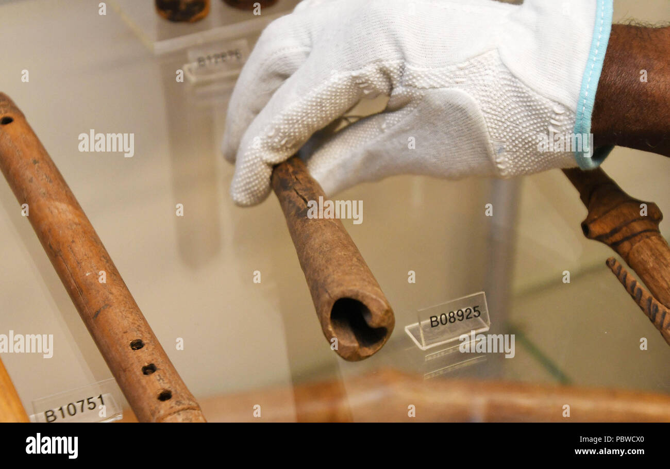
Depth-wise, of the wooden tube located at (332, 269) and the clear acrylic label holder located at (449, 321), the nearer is the wooden tube.
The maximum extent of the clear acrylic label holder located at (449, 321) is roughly 4.3 cm.
